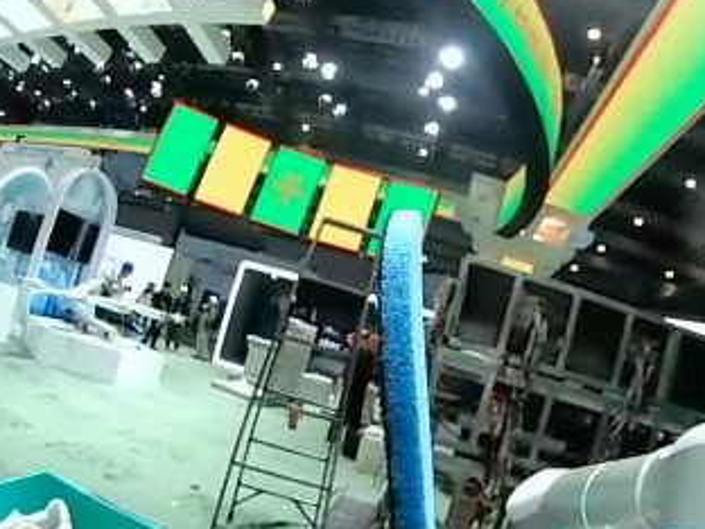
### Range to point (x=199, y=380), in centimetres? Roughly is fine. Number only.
640

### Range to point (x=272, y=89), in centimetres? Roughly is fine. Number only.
702

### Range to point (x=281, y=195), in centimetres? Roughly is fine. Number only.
709

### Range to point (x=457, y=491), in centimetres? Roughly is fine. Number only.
212

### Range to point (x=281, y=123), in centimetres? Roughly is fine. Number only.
751

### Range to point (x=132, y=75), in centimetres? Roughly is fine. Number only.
721

